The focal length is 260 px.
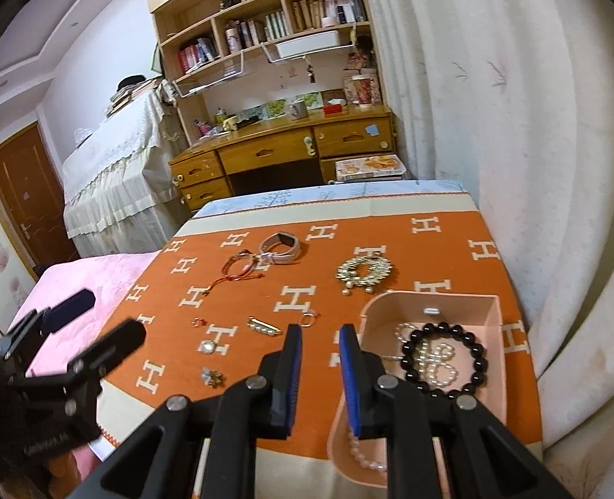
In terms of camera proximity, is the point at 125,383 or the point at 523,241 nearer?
the point at 523,241

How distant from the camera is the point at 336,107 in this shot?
3.670ft

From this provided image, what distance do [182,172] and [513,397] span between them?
1548 millimetres

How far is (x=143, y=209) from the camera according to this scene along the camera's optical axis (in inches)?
53.85

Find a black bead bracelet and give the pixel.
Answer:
[473, 346]

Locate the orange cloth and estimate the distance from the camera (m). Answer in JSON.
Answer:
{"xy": [447, 234], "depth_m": 0.357}

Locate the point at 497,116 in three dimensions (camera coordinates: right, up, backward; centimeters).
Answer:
(23.8, 17.5, -23.6)

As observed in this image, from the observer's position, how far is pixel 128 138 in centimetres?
126.2

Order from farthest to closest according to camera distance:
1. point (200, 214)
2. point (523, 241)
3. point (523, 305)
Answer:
point (200, 214), point (523, 305), point (523, 241)

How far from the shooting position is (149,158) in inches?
49.73

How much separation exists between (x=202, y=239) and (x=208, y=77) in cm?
145.4

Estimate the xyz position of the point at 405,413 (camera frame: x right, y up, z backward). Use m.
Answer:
(0.028, -0.047, -0.060)

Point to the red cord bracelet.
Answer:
(240,267)

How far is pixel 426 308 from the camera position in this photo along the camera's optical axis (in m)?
0.237

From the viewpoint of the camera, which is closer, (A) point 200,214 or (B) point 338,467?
(B) point 338,467

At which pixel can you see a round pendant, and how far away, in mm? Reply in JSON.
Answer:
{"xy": [208, 346], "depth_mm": 300}

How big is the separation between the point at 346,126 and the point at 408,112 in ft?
1.041

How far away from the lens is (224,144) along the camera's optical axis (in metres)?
1.170

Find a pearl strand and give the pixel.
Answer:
(361, 457)

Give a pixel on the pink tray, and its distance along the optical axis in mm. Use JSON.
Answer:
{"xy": [500, 346], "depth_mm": 162}

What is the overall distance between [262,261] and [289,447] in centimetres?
28.5

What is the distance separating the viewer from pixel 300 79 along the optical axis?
1358mm

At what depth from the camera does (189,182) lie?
1328mm
